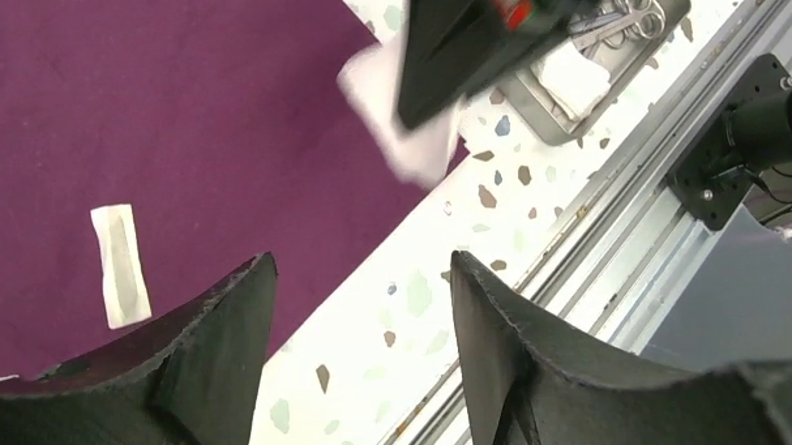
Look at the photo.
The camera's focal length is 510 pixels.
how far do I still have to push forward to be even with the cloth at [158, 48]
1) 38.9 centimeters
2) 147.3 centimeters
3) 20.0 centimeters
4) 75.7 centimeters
3) 20.0 centimeters
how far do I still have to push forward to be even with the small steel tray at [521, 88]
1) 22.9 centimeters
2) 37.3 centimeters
1) 22.9 centimeters
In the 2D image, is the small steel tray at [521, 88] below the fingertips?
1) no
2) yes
1) no
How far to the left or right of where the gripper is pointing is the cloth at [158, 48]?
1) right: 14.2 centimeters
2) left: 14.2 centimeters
2) left: 14.2 centimeters
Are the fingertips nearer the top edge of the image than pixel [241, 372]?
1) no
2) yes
2) yes
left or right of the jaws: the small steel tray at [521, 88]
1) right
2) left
1) right
